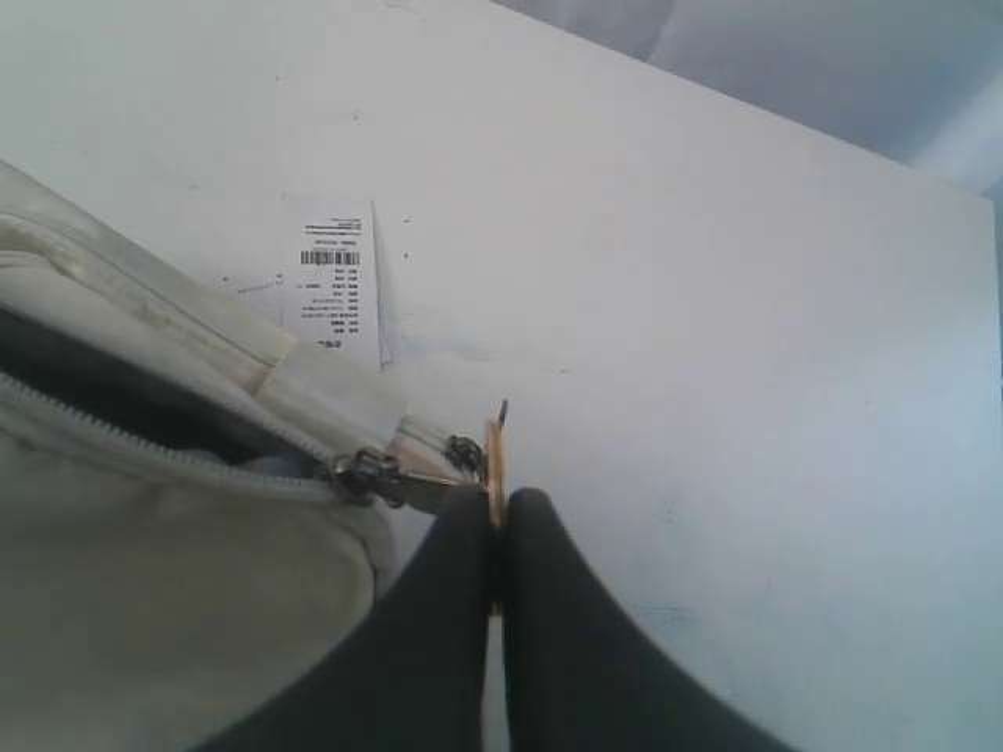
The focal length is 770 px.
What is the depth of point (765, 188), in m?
0.509
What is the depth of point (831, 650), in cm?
38.6
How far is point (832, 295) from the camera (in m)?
0.483
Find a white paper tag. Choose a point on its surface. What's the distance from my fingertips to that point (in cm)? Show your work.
Where the fingertips would meet: pixel (495, 547), depth ≈ 12.0 cm
White paper tag: pixel (329, 238), depth ≈ 42.1 cm
Forward = object depth − fingertip depth = 42.1 − 12.0 = 30.1 cm
Right of the fingertips ≈ -9.2 cm
Down from the fingertips ≈ -8.8 cm
Distance = √(forward² + right² + down²) = √(30.1² + (-9.2)² + (-8.8)²) = 32.7 cm
